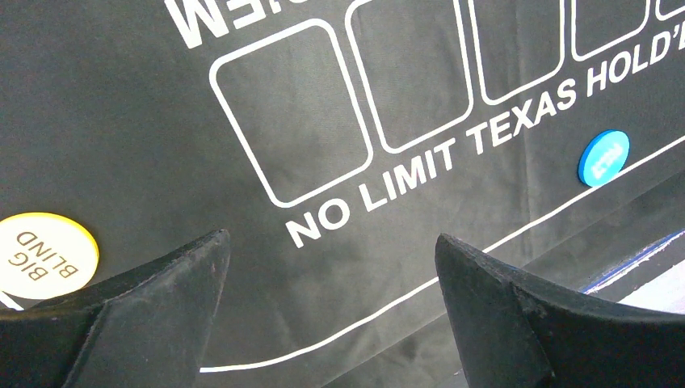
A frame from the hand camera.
[request] So which is further, the yellow button at pixel (44,255) or pixel (490,66)?
[reply] pixel (490,66)
[request] Does pixel (105,82) sit beyond the 40 cm mark from the camera? Answer yes or no.
[reply] no
[request] Compared with pixel (447,273), is pixel (474,215) farther from the camera? Answer yes or no.
[reply] yes
[request] Would you say pixel (233,359) sits under 10 cm away from the camera? Answer yes or no.
[reply] no
[request] Please report the distance between the lens and pixel (210,60). A rough figure will do.
[reply] 17 cm
[request] Would pixel (614,350) be more than 10 cm from the camera in this shot? Answer yes or no.
[reply] no
